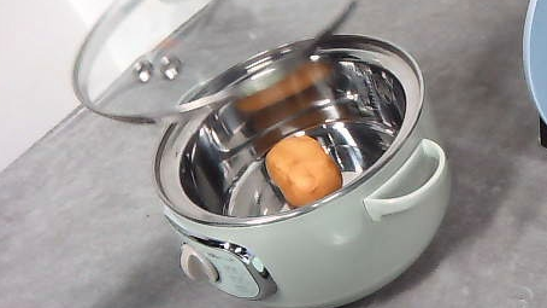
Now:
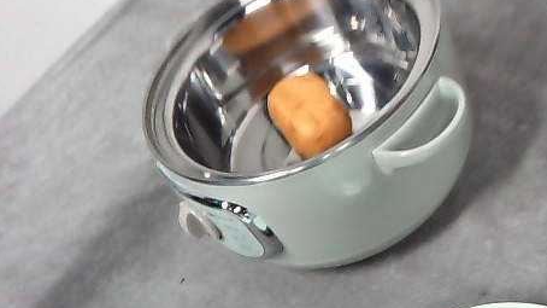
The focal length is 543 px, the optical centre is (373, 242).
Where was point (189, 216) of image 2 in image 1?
[191, 257]
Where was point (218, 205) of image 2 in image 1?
[220, 246]
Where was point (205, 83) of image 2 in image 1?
[212, 139]
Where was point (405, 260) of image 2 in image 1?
[388, 305]
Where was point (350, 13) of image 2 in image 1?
[344, 87]
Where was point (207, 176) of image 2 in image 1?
[211, 219]
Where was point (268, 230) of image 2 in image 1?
[264, 271]
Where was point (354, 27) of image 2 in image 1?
[348, 99]
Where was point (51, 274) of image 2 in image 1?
out of view
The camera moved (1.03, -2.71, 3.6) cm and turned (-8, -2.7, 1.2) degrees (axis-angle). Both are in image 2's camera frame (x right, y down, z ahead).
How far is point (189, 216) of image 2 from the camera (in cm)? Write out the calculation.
In image 1: (191, 257)
Lens distortion: small
Without the rotation = (191, 257) rotated by (8, 2.7, -1.2) degrees = (218, 185)
Shift in y = 185 - 216 = -31 px
Pixels from centre = 185 - 242 = -57 px
Depth = (focal length * move down - pixels from centre * move ahead) / shift = (543 * (-2.71) - (-57) * 3.6) / (-31) = (-1471.53 - (-205.2)) / (-31) = -1266.33 / (-31) = 40.8 cm
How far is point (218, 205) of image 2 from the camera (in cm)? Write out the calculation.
In image 1: (220, 246)
Lens distortion: small
Without the rotation = (220, 246) rotated by (8, 2.7, -1.2) degrees = (245, 173)
Shift in y = 173 - 205 = -32 px
Pixels from centre = 173 - 242 = -69 px
Depth = (focal length * move down - pixels from centre * move ahead) / shift = (543 * (-2.71) - (-69) * 3.6) / (-32) = (-1471.53 - (-248.4)) / (-32) = -1223.13 / (-32) = 38.2 cm
